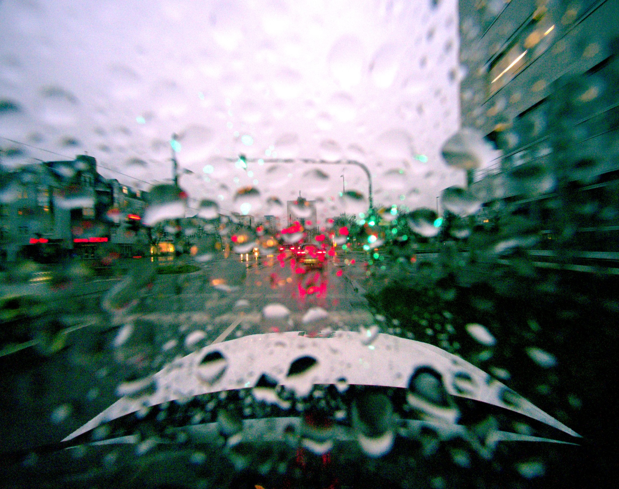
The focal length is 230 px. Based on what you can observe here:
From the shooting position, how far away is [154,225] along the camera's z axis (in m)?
11.5

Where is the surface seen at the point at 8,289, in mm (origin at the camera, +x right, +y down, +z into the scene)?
(-5013, 749, 3807)

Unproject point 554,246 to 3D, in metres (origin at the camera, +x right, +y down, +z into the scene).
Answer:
(9.32, 0.12, 8.96)

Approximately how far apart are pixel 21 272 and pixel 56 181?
183 feet

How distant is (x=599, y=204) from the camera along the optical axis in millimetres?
8524

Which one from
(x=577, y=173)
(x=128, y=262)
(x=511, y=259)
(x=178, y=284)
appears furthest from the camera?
(x=128, y=262)

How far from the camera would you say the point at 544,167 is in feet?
31.1

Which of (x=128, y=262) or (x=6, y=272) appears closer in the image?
(x=6, y=272)

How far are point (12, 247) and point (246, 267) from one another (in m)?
43.5

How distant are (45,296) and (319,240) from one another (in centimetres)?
1016

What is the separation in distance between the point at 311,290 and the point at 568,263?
10.5 metres

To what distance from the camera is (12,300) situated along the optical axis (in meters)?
3.81

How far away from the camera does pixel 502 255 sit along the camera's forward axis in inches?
450

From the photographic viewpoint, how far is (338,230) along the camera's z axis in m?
48.5

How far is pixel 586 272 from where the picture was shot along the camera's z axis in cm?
764

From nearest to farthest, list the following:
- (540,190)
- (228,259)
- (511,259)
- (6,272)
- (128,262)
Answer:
(6,272)
(540,190)
(511,259)
(128,262)
(228,259)

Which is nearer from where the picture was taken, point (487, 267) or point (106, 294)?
point (106, 294)

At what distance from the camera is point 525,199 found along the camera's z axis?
10574 millimetres

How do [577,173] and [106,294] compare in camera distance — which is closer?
[106,294]

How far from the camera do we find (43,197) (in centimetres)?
4066

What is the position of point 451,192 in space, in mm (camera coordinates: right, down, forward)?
(3710, -1348, 6254)

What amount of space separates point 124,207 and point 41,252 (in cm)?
6206

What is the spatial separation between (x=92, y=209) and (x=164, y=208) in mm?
22711
